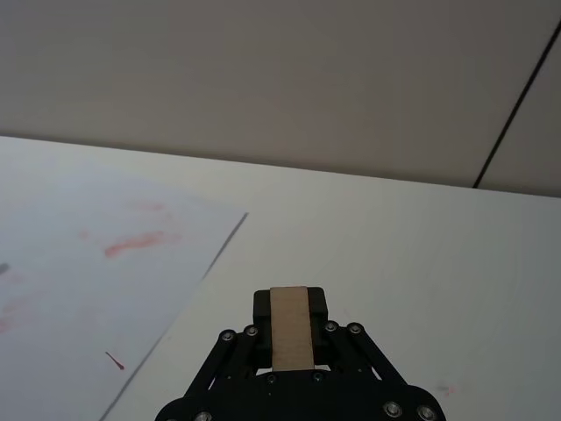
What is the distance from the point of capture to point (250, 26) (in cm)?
30.7

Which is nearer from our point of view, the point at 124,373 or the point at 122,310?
the point at 124,373

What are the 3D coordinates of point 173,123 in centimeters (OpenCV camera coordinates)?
(-12.6, -10.5, 41.1)

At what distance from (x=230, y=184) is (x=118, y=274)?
14.8 centimetres

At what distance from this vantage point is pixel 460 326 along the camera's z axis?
0.884ft

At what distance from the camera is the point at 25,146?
17.28 inches

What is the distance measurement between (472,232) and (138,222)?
33.2 centimetres

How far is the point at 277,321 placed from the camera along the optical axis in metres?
0.15

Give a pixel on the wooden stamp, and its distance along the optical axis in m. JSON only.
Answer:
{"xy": [290, 326], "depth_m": 0.146}

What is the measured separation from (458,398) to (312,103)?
0.916ft

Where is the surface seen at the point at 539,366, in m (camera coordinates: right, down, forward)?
(0.188, 0.112, 0.247)

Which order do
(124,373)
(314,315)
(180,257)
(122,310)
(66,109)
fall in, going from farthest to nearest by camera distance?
(66,109) → (180,257) → (122,310) → (124,373) → (314,315)

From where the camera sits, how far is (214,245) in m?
0.33

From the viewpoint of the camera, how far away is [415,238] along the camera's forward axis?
1.088 ft

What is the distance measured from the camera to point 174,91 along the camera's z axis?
377mm

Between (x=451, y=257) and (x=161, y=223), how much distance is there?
0.924 ft

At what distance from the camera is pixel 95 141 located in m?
0.46

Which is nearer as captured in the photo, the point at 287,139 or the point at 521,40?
the point at 521,40
